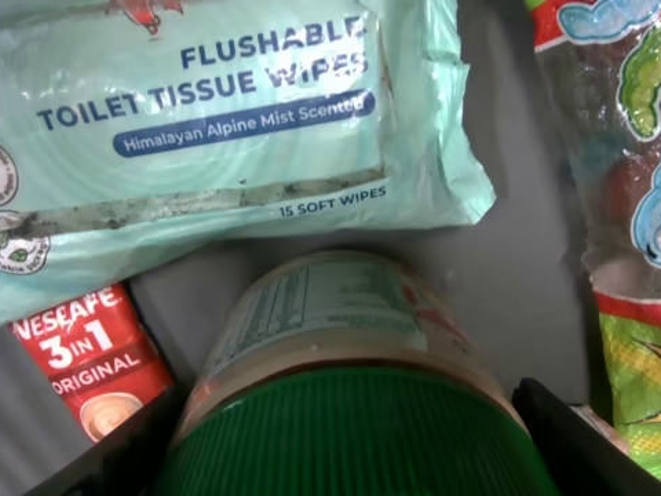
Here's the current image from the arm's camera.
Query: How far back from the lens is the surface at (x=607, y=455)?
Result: 0.06m.
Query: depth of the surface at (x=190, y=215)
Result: 0.09m.
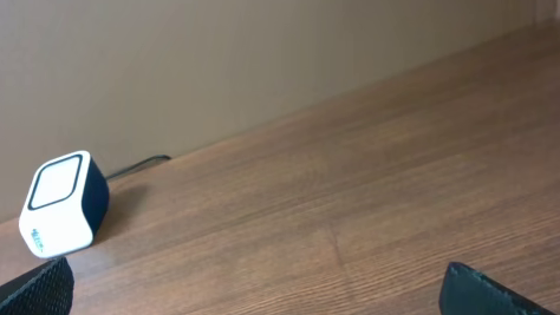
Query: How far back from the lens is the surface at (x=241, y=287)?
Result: 0.34m.
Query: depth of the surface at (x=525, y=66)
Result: 0.53m.
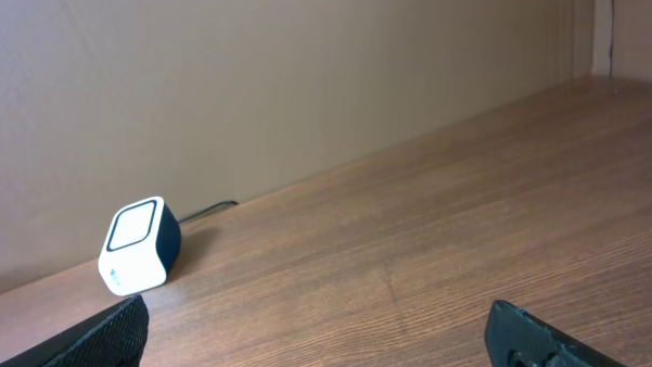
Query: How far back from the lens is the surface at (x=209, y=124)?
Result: 0.57m.
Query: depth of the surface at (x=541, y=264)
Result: 0.31m.
